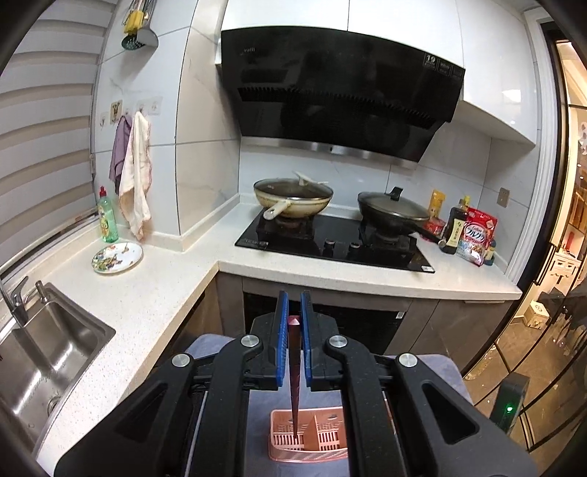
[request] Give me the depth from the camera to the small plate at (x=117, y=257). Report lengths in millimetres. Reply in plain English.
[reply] In camera coordinates, the small plate at (x=117, y=257) has a depth of 597mm.
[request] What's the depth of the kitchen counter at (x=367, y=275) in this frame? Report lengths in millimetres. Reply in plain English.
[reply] Seen from the camera, the kitchen counter at (x=367, y=275) lies at a depth of 700mm.
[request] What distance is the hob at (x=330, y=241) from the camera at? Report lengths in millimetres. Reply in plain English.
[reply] The camera is separated from the hob at (x=330, y=241) by 801mm.
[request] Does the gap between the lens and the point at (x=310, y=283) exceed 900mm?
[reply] no
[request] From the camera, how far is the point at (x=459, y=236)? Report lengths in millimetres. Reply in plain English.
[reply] The depth of the point at (x=459, y=236) is 864mm.
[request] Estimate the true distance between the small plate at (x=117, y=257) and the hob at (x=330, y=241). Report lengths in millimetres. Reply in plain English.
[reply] The distance of the small plate at (x=117, y=257) from the hob at (x=330, y=241) is about 763mm.
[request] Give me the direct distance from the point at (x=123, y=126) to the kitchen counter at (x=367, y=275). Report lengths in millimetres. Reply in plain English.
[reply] The distance separating the point at (x=123, y=126) and the kitchen counter at (x=367, y=275) is roughly 959mm.
